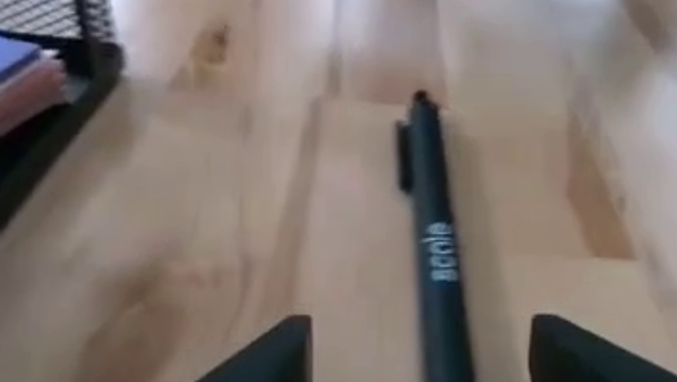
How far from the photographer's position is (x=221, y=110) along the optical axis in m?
0.20

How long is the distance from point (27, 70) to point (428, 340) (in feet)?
0.42

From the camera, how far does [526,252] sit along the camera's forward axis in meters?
0.15

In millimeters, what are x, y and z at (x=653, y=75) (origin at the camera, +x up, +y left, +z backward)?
(45, -122, -238)

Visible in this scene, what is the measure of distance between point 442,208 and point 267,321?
0.169 feet

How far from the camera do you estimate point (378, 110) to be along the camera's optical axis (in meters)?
0.20

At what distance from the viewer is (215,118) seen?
0.634ft

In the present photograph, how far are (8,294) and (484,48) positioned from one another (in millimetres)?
188

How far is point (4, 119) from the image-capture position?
0.16 meters

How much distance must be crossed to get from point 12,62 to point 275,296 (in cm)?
9.7

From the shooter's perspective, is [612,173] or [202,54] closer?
[612,173]

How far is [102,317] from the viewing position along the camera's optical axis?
12.8 cm

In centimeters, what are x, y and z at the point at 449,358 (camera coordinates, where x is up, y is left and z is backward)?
(-3.2, -2.2, -11.7)

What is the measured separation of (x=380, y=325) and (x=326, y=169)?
57 millimetres

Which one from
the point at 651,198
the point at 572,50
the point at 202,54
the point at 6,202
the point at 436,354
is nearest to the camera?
the point at 436,354

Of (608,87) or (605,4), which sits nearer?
(608,87)

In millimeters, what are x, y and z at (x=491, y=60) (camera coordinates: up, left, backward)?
(50, -59, -239)

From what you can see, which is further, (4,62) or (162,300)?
(4,62)

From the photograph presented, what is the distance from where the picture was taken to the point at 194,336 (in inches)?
4.95

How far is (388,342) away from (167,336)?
0.04m

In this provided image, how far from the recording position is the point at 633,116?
211mm

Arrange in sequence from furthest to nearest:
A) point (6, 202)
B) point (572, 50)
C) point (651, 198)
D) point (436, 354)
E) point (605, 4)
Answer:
1. point (605, 4)
2. point (572, 50)
3. point (651, 198)
4. point (6, 202)
5. point (436, 354)

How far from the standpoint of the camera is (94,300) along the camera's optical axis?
0.433 feet
